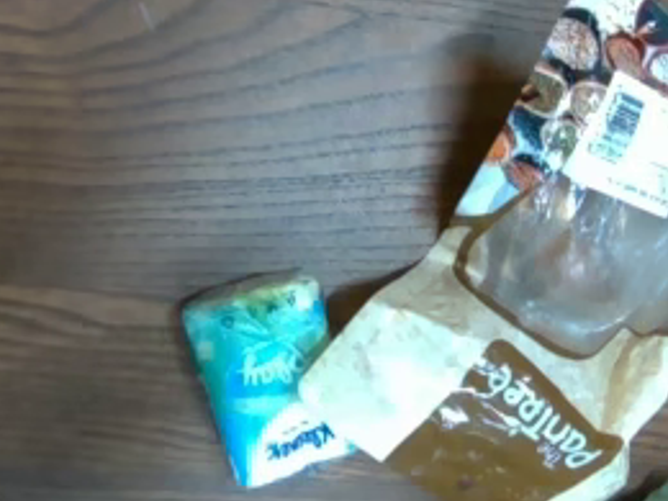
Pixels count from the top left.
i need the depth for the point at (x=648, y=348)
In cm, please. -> about 32.9 cm
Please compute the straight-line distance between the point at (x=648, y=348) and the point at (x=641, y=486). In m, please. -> about 0.084 m
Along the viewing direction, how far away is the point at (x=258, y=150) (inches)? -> about 13.3 in
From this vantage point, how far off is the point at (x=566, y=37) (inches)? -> about 11.2 in
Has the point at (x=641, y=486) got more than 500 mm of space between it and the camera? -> no
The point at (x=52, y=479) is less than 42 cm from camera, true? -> yes
